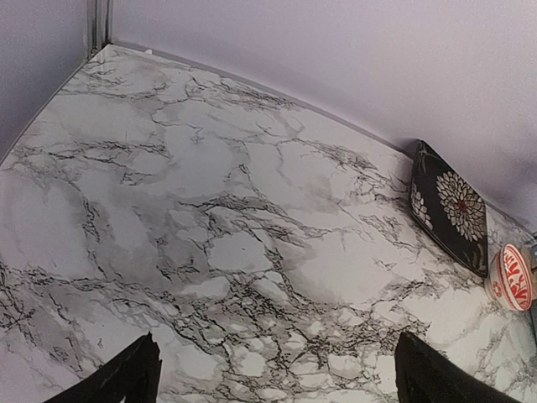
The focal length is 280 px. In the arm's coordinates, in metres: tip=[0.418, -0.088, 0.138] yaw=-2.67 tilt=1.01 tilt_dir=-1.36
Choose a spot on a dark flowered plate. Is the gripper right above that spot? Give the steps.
Dark flowered plate: at (446, 206)
Where the gripper would land: (213, 355)
Error right in the image ≈ 0.354 m
Error up in the image ≈ 0.202 m
Image right, in the arm's axes = (cos(yaw), sin(yaw)) = (cos(-2.67), sin(-2.67)) = (-0.891, -0.454)
Image up, in the arm's axes = (-sin(yaw), cos(yaw)) = (0.454, -0.891)
Move = error right * image right + error up * image up = 0.354 * (-0.891, -0.454) + 0.202 * (0.454, -0.891) = (-0.224, -0.341) m
Goal = tip + move = (0.418, -0.088) + (-0.224, -0.341) = (0.194, -0.429) m
Length of the move = sqrt((-0.224)^2 + (-0.341)^2) = 0.408 m
Lined up (within 0.02 m)? 0.408 >= 0.02, so no
